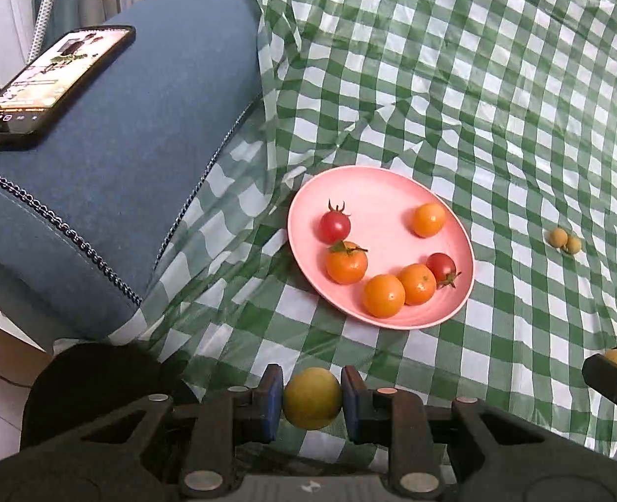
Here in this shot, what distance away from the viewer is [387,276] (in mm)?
315

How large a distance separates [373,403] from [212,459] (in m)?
0.05

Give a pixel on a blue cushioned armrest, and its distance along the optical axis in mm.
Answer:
(125,151), 222 mm

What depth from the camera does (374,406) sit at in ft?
0.32

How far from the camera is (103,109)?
21.6 centimetres

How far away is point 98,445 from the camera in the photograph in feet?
0.20

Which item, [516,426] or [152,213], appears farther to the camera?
[152,213]

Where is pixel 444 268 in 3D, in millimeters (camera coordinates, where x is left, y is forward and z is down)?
(-135, 347, 15)

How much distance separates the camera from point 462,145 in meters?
0.52

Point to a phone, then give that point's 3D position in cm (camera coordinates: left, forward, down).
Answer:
[57, 82], at (17.7, 19.6, -12.3)

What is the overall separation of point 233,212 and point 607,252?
22.70 inches

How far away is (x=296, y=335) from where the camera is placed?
0.30 meters

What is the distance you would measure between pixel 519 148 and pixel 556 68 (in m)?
0.20

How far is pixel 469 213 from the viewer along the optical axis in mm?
442

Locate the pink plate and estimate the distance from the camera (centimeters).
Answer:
[387,185], 41.2 centimeters

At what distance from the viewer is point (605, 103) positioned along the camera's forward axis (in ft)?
1.64

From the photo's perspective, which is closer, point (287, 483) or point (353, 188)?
point (287, 483)

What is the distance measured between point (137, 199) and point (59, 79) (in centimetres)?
11.4

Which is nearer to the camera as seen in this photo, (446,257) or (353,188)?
(446,257)

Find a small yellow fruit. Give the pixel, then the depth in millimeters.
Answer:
(312, 397), 122 millimeters

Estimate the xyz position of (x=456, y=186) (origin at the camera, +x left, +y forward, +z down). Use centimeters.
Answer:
(-19.8, 46.3, -8.9)
